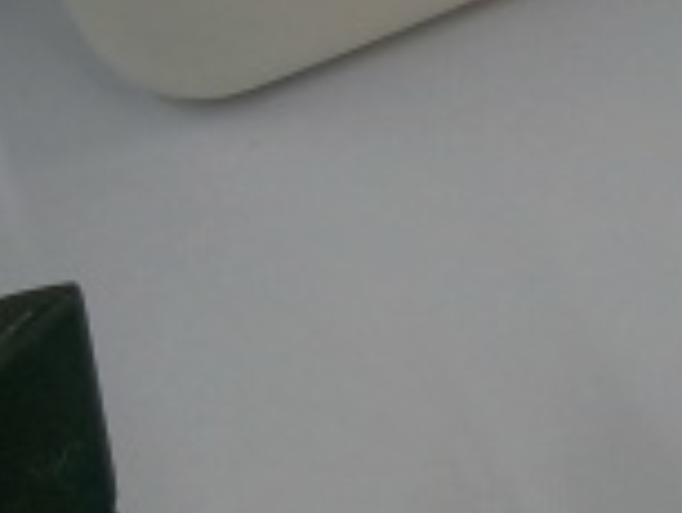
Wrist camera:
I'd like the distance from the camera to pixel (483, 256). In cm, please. 24.7 centimetres
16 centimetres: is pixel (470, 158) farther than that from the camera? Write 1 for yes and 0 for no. 1
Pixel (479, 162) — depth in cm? 26.2 centimetres
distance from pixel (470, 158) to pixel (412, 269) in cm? 3.8 centimetres
